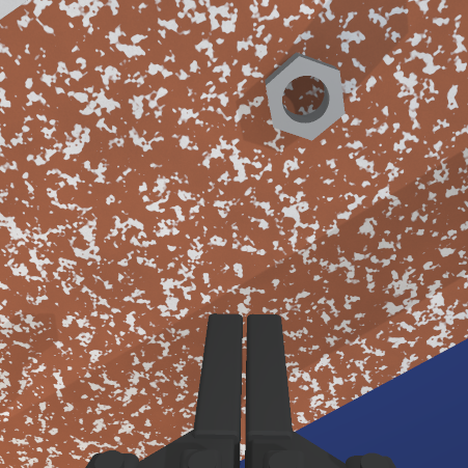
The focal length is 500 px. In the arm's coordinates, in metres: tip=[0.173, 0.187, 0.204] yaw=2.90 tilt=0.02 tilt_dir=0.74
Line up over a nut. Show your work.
Nut: pixel (315, 117)
Going straight down, the gripper lands at: (250, 174)
Error right in the image ≈ 0.029 m
Error up in the image ≈ 0.031 m
Image right, in the arm's axes = (cos(yaw), sin(yaw)) = (cos(2.90), sin(2.90)) = (-0.971, 0.239)
Image up, in the arm's axes = (-sin(yaw), cos(yaw)) = (-0.239, -0.971)
Move = error right * image right + error up * image up = 0.029 * (-0.971, 0.239) + 0.031 * (-0.239, -0.971) = (-0.036, -0.023) m
New position = tip + move = (0.173, 0.187) + (-0.036, -0.023) = (0.137, 0.164) m
Length of the move = sqrt((-0.036)^2 + (-0.023)^2) = 0.043 m
Lined up to begin with (within 0.02 m)? 0.043 >= 0.02, so no
